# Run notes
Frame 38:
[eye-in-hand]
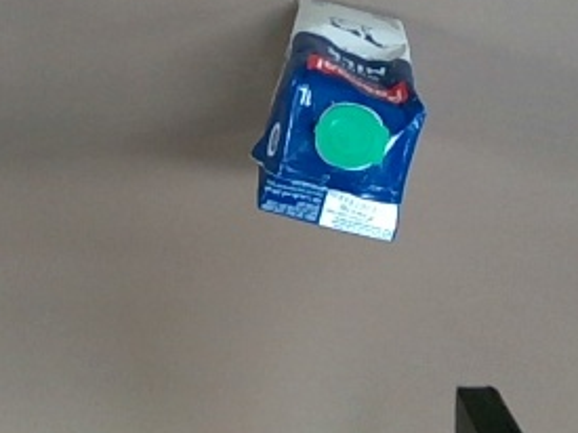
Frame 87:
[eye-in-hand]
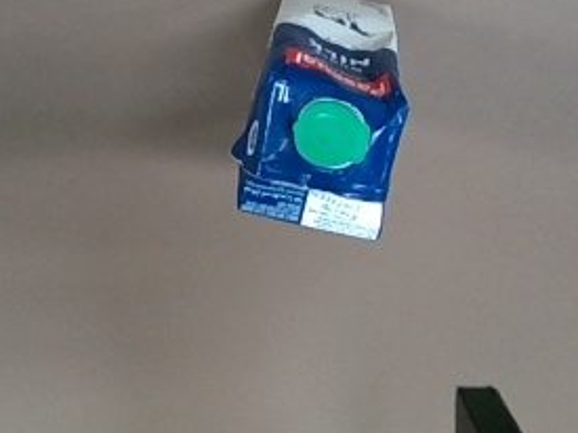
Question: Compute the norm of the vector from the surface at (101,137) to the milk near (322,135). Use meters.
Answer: About 0.266 metres

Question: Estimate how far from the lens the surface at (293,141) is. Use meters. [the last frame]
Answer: About 0.383 metres

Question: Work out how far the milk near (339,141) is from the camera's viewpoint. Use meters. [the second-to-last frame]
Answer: About 0.393 metres

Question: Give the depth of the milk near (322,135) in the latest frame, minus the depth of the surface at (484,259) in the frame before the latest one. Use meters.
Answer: -0.267 metres

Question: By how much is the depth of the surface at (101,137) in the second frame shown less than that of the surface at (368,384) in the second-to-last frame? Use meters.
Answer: 0.096 metres

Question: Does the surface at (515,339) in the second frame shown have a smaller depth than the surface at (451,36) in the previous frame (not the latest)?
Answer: Nope

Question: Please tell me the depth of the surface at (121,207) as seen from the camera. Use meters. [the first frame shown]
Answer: About 0.629 metres

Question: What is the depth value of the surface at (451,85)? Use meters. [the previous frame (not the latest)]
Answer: About 0.590 metres

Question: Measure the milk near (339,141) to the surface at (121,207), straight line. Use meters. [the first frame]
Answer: About 0.283 metres

